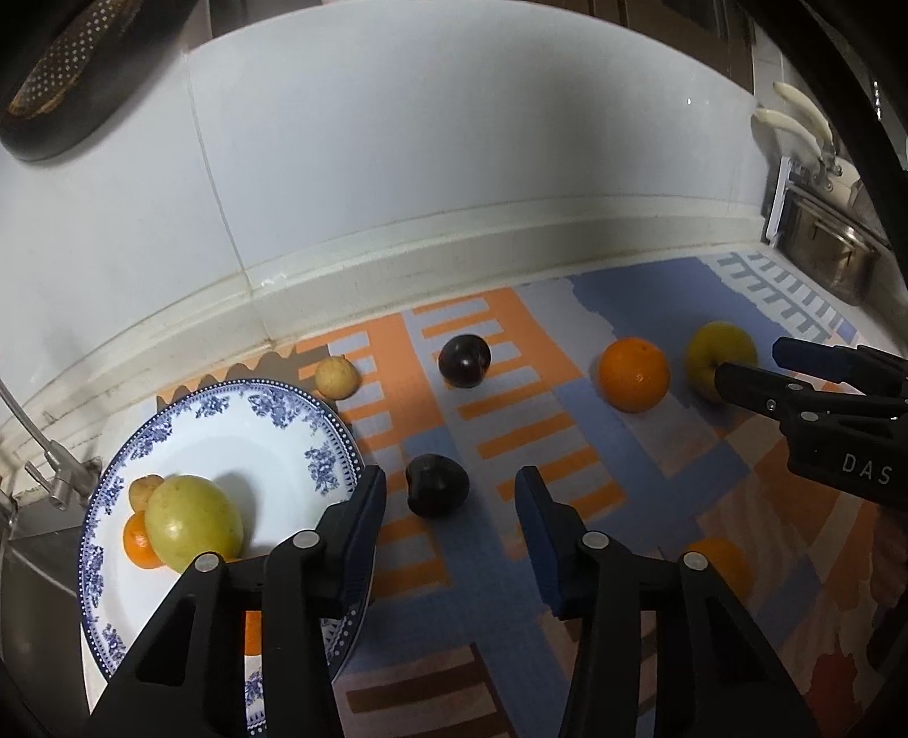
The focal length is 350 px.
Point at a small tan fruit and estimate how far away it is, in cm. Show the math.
Pixel: (335, 375)
Edges: (320, 362), (352, 394)
Size in pixels = √((352 − 320)² + (394 − 362)²) = 45 px
True size ≈ 2.6 cm
Distance from the camera = focal length × true size / size in pixels = 350 × 2.6 / 45 = 20.2 cm
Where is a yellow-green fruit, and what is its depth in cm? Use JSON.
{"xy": [190, 519], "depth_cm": 10.6}
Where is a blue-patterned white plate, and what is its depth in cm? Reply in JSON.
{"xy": [263, 439], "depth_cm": 17.4}
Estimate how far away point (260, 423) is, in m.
0.180
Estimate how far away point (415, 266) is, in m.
0.253
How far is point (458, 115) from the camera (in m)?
0.194
